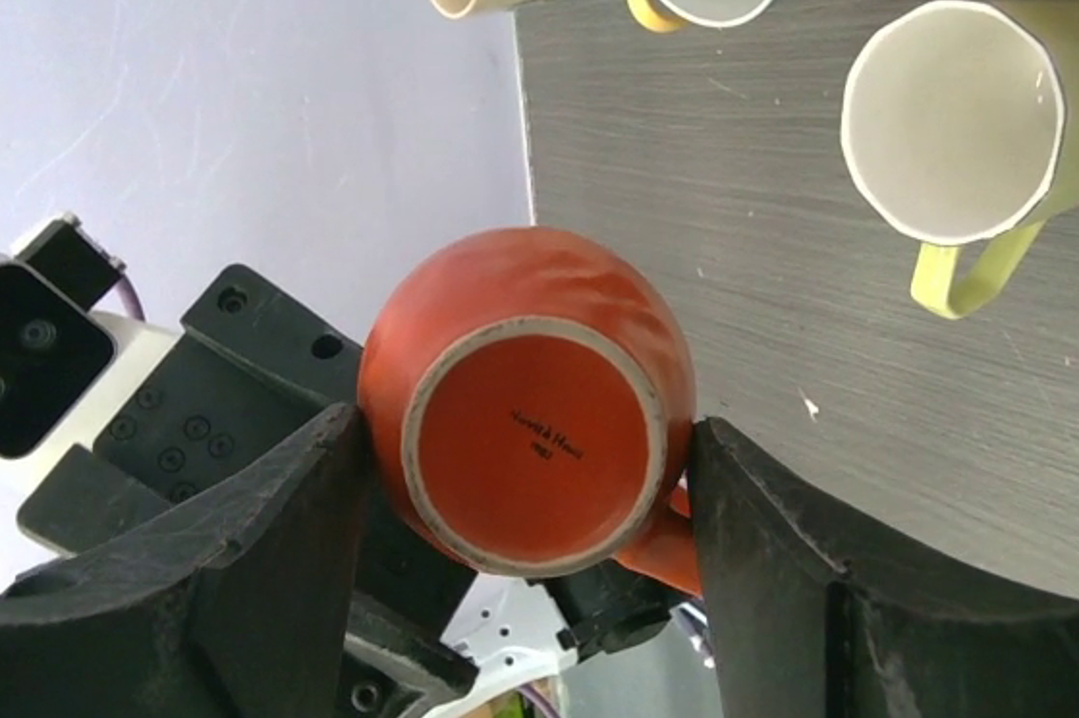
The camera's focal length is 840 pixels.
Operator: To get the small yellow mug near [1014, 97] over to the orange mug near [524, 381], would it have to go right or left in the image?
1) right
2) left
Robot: 2
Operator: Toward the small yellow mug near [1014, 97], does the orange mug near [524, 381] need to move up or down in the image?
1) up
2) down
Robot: 1
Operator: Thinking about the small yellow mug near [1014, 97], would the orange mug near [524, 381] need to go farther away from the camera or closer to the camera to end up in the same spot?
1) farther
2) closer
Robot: 1
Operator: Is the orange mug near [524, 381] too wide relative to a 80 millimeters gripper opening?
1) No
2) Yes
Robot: 1
